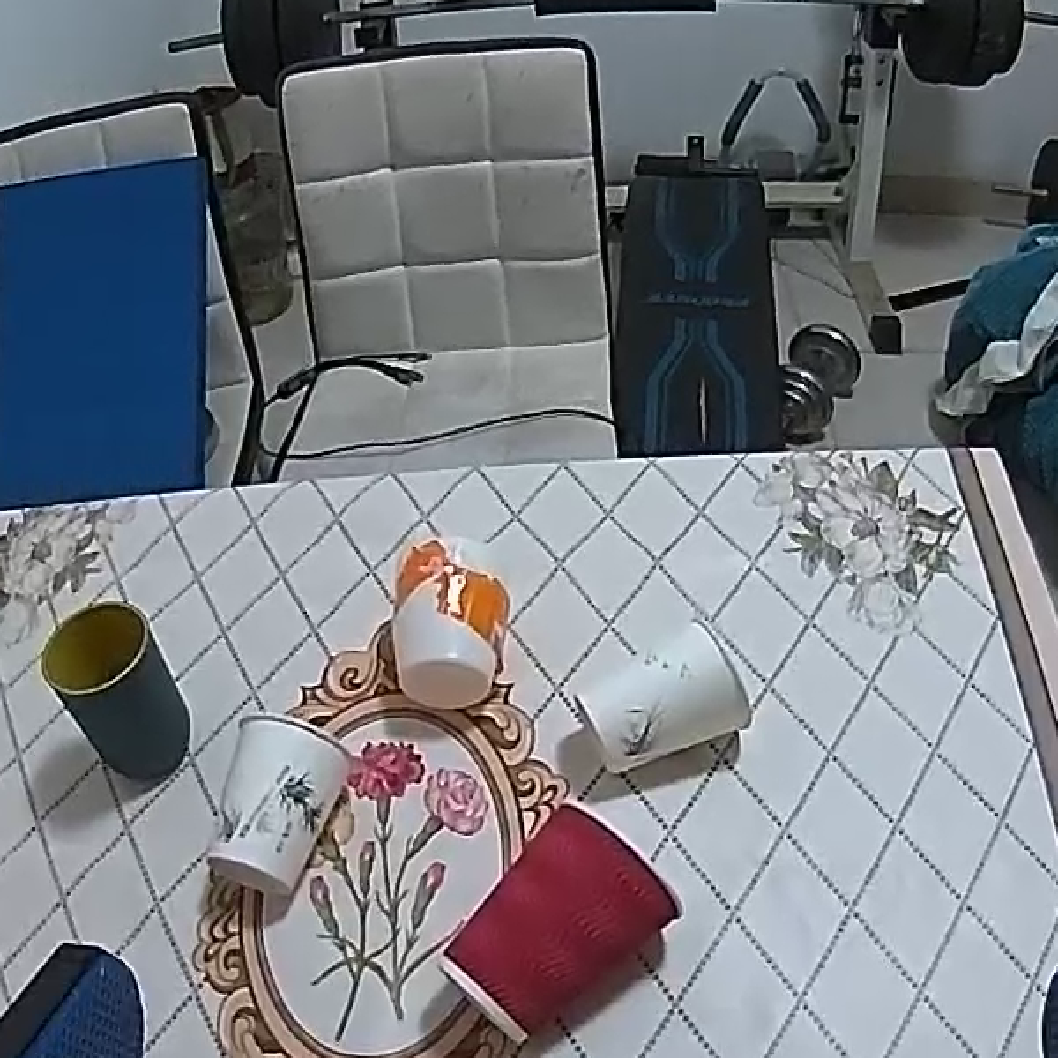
Operator: If I pad the canvas so the white floral cup @ 275,804 ends up centred, which side needs the extra padding, right or left?
a. right
b. left
Robot: b
Operator: If the photo were rotated 180 degrees, which side of the white floral cup @ 275,804 would the red ribbed cup @ 561,928 be on, left or right?
a. right
b. left
Robot: b
Operator: Which direction, right or left, would you tug the dark green cup @ 120,690 to get it farther from the middle of the image?
a. right
b. left
Robot: b
Operator: If I drag the dark green cup @ 120,690 straight toward the orange-and-white cup @ 447,614, which way does it move in the image, left or right?
a. right
b. left
Robot: a
